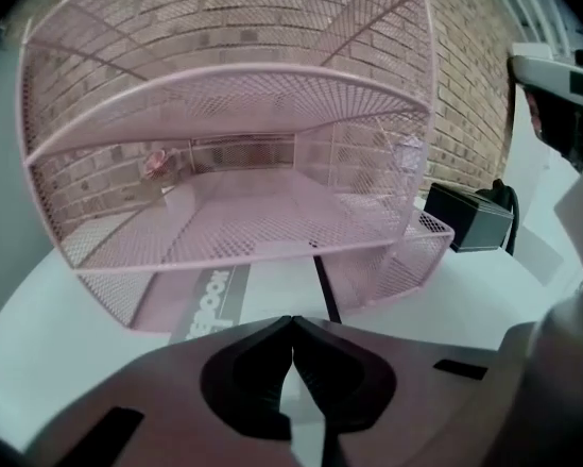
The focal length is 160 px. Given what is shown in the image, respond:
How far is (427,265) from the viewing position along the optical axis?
0.142 meters

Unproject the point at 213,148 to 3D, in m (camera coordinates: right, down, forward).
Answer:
(-0.180, -0.199, 0.327)

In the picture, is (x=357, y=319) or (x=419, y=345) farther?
(x=357, y=319)

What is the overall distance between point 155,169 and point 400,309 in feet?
1.481

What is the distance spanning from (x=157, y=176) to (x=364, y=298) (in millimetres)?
405

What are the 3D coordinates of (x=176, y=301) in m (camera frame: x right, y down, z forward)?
(-0.117, 0.069, 0.134)

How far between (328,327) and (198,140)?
42.0 cm

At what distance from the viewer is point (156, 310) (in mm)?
122

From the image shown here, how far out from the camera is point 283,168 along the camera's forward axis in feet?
1.211

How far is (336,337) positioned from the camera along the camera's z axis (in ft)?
0.232

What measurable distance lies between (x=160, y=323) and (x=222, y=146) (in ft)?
1.189

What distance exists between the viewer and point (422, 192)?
500mm

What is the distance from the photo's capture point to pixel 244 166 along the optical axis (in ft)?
1.185

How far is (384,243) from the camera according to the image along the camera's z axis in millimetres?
95

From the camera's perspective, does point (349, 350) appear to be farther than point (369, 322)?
No

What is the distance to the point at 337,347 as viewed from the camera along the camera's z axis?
0.203ft

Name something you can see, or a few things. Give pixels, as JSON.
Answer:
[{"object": "white notebook", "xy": [271, 295]}]

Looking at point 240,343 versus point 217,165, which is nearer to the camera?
point 240,343
